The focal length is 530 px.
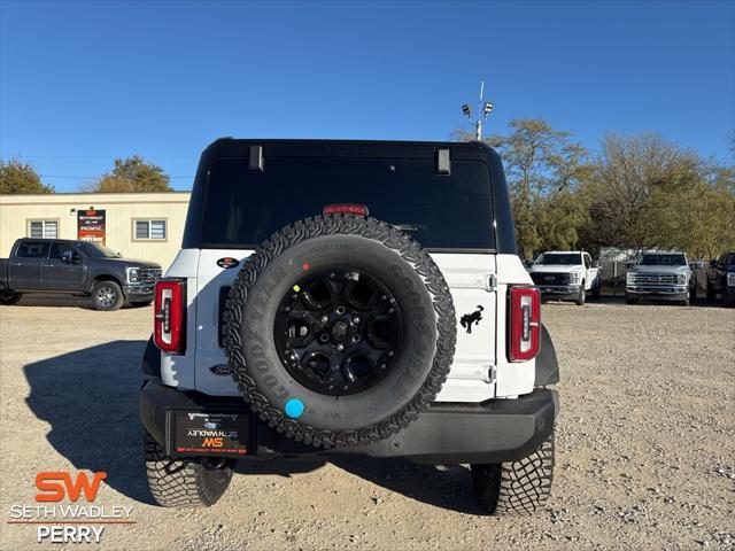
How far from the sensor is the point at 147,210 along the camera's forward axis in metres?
23.6

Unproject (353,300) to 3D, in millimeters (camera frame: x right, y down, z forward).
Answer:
(-64, 110, 2367)

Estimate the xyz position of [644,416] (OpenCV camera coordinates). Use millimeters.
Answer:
(2698, 1369, 5172)

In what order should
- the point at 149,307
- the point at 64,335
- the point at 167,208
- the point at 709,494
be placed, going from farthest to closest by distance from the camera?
the point at 167,208
the point at 149,307
the point at 64,335
the point at 709,494

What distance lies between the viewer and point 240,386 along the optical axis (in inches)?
92.0

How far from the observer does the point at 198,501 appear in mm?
3148

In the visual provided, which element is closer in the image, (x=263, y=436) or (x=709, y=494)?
(x=263, y=436)

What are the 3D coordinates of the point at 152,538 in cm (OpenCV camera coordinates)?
(-117, 143, 288)

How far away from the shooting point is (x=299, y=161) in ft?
9.57

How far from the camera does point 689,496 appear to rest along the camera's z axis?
3.46 metres

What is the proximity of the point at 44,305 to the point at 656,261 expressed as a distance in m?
19.6

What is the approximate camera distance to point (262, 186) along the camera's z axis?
9.60 ft

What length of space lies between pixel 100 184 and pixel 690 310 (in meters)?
59.6

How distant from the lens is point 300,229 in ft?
7.76

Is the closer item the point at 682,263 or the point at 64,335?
the point at 64,335

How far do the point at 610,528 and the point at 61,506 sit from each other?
327 centimetres

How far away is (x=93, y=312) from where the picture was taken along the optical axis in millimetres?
13812

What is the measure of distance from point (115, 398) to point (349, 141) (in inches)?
163

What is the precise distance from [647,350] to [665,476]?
5.76 metres

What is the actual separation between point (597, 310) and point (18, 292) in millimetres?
16915

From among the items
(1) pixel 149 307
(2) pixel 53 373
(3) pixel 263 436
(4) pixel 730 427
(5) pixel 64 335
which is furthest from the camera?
(1) pixel 149 307

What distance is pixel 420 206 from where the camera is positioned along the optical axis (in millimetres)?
2875

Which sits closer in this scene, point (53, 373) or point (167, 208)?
point (53, 373)
